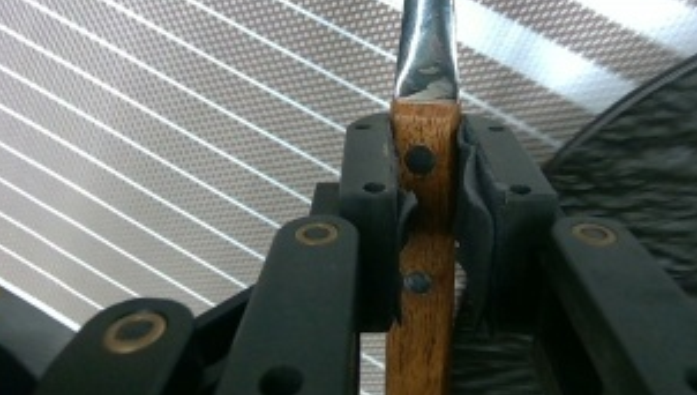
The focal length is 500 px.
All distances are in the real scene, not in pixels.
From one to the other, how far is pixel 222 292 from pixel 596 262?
0.450 ft

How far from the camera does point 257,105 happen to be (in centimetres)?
15.7

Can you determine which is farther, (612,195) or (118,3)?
(118,3)

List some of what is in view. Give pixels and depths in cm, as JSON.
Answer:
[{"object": "wooden handle", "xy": [418, 282], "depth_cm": 10.1}, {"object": "metal shaft", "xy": [430, 5], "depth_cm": 9.7}]

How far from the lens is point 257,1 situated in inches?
5.88

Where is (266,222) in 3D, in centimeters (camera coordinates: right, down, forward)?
(-2.6, 0.8, 16.7)

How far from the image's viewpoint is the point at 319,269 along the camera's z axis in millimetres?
68

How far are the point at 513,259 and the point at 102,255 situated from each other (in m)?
0.159

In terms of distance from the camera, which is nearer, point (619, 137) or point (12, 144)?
point (619, 137)

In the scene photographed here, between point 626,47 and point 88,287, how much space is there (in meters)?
0.196

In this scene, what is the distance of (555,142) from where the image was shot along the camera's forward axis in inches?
5.31

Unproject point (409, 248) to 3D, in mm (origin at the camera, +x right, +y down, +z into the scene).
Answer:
(12, 10, 100)

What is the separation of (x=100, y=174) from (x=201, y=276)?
5.0 centimetres

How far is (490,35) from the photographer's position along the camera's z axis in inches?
5.23

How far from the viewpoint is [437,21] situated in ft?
0.319

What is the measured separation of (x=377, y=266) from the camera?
0.081 metres

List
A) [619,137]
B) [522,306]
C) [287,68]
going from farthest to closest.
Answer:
[287,68] → [619,137] → [522,306]

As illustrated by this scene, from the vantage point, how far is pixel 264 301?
62 millimetres
